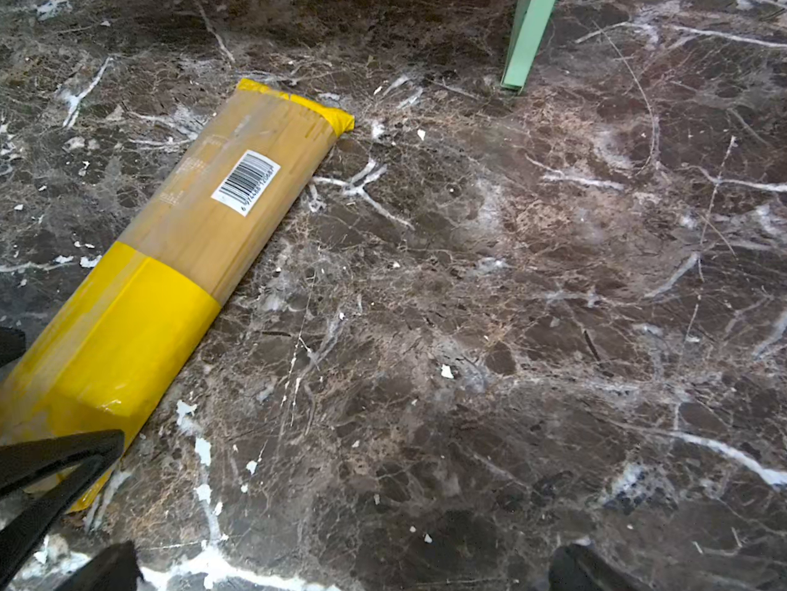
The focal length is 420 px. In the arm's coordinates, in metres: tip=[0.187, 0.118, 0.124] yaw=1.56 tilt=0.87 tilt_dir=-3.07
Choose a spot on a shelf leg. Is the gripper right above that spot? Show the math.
Shelf leg: at (533, 17)
Going straight down, the gripper lands at: (361, 537)
Error right in the picture ≈ 0.107 m
Error up in the picture ≈ 0.251 m
Picture right, in the arm's axes = (cos(yaw), sin(yaw)) = (cos(1.56), sin(1.56)) = (0.011, 1.000)
Picture up, in the arm's axes = (-sin(yaw), cos(yaw)) = (-1.000, 0.011)
Move = error right * picture right + error up * picture up = 0.107 * (0.011, 1.000) + 0.251 * (-1.000, 0.011) = (-0.250, 0.110) m
Goal = tip + move = (0.187, 0.118) + (-0.250, 0.110) = (-0.063, 0.228) m
Distance to move = sqrt((-0.250)^2 + 0.110^2) = 0.273 m
Lined up (within 0.02 m)? 0.273 >= 0.02, so no
